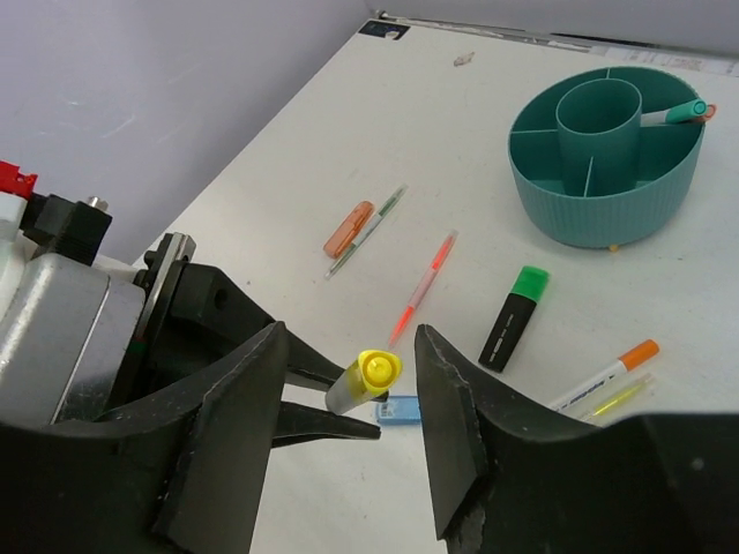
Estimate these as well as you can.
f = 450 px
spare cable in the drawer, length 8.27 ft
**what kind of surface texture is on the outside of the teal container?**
fine vertical ribbing

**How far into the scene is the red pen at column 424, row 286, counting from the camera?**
0.483 m.

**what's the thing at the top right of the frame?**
It's a round teal desk organizer with divided compartments.

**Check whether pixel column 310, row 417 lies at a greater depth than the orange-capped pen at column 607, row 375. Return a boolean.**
False

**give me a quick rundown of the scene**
A white tabletop has pens, markers and a few small items scattered on it, with a teal divided holder toward the back. Black gripper fingers come in from the bottom edge, and another black gripper reaches in from the left near a yellow-ended cylinder.

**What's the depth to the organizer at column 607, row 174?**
0.383 m.

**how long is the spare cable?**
The spare cable is 8.27 ft long.

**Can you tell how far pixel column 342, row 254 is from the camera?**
0.556 m.

